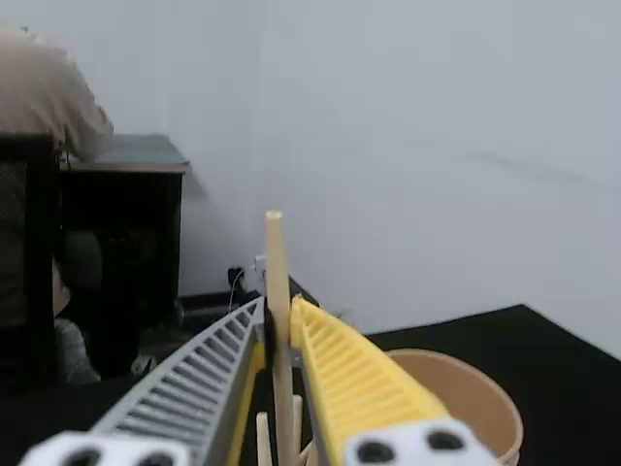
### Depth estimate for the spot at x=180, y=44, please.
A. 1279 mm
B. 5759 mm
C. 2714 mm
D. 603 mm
A. 1279 mm

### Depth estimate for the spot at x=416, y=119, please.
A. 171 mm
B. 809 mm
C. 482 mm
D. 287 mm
B. 809 mm

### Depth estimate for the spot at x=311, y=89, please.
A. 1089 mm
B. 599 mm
A. 1089 mm

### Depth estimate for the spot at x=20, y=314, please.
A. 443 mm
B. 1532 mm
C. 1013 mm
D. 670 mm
D. 670 mm

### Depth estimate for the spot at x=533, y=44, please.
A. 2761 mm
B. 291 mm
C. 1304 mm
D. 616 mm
D. 616 mm

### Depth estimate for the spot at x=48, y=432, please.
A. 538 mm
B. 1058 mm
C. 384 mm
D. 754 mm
C. 384 mm

